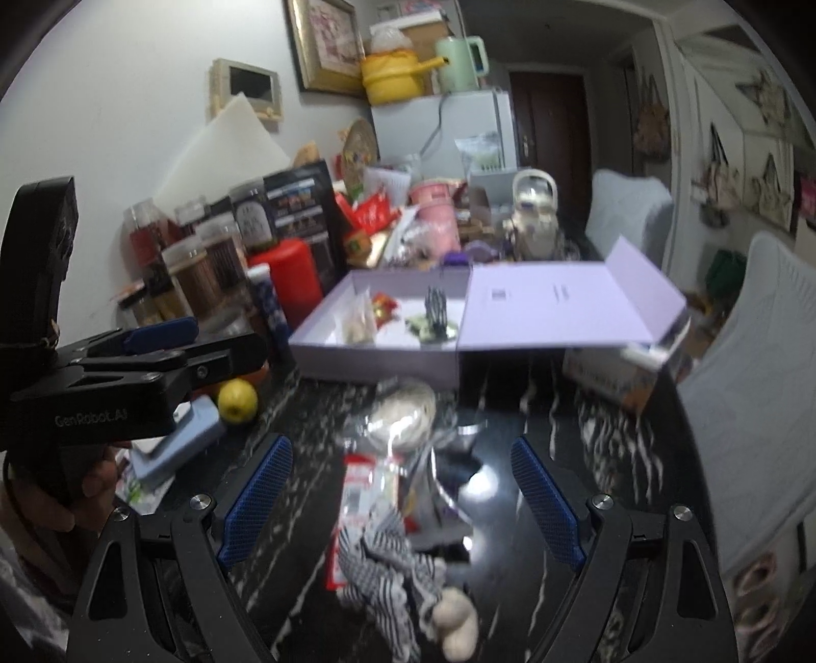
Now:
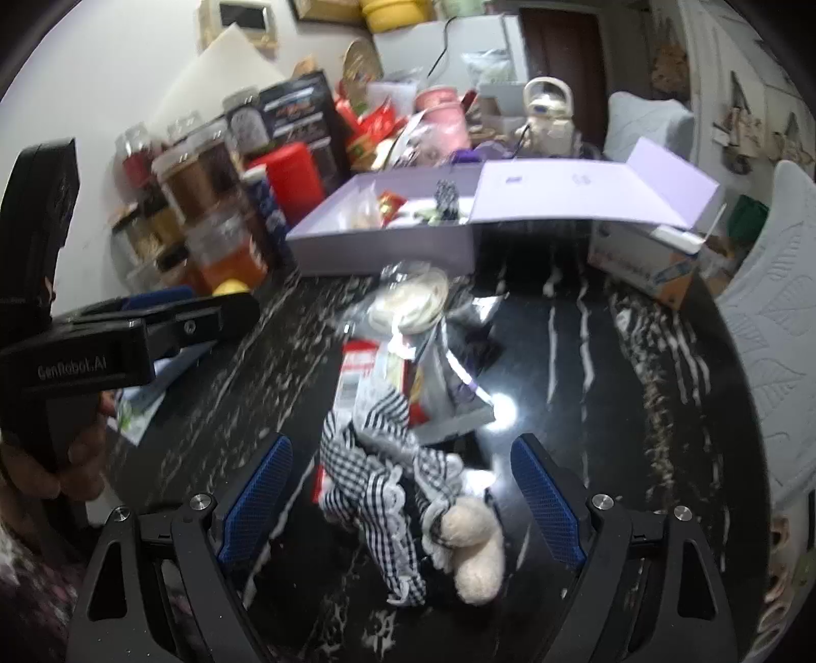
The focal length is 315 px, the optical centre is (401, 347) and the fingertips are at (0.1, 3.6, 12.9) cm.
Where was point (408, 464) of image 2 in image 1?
[408, 573]
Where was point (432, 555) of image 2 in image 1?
[426, 632]
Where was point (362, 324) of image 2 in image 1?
[362, 441]
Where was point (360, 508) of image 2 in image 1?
[373, 602]
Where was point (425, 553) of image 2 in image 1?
[420, 630]
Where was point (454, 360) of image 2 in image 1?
[441, 487]
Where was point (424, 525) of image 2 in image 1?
[420, 613]
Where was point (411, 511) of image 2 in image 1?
[411, 604]
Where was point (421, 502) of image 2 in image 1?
[418, 599]
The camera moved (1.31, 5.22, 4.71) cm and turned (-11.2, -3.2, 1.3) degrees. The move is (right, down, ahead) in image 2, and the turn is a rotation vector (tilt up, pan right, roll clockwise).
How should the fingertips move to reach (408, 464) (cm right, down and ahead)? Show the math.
Match in image 1: (408, 573)
Lens distortion: too large to triangulate
Depth ≈ 13.0 cm
Right of the camera ≈ 0.3 cm
Down from the camera ≈ 5.0 cm
From the fingertips = (right, down, depth) − fingertips = (0.3, 5.0, 13.0) − (0.1, 3.6, 12.9) = (0.2, 1.4, 0.1) cm
Between the fingers? maybe
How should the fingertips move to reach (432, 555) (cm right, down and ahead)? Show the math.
Match in image 1: (426, 632)
Lens distortion: too large to triangulate
Depth ≈ 11.0 cm
Right of the camera ≈ 1.3 cm
Down from the camera ≈ 8.6 cm
From the fingertips = (right, down, depth) − fingertips = (1.3, 8.6, 11.0) − (0.1, 3.6, 12.9) = (1.2, 5.0, -1.9) cm
Between the fingers? no
